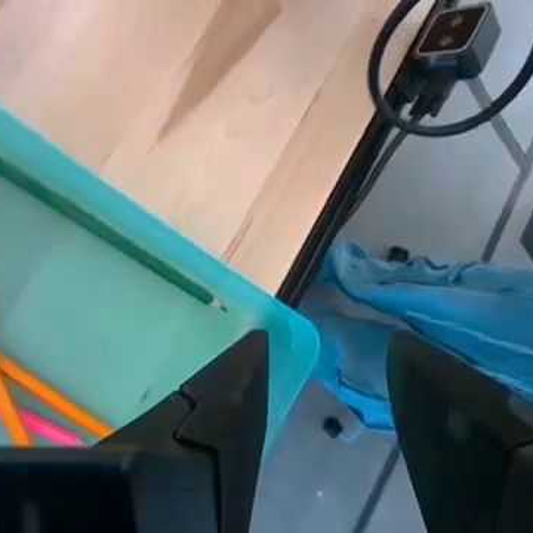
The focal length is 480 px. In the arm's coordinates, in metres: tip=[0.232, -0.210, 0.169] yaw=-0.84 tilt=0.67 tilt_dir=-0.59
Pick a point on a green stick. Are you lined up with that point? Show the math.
Green stick: at (68, 209)
Going straight down, the gripper lands at: (97, 253)
Error right in the image: about -0.013 m
Error up in the image: about 0.023 m
Image right, in the arm's axes = (cos(yaw), sin(yaw)) = (cos(-0.84), sin(-0.84)) = (0.667, -0.745)
Image up, in the arm's axes = (-sin(yaw), cos(yaw)) = (0.745, 0.667)
Move = error right * image right + error up * image up = -0.013 * (0.667, -0.745) + 0.023 * (0.745, 0.667) = (0.008, 0.025) m
New position = tip + move = (0.232, -0.210) + (0.008, 0.025) = (0.240, -0.185) m
Length of the move = sqrt(0.008^2 + 0.025^2) = 0.026 m
Lined up (within 0.02 m)? 0.026 >= 0.02, so no
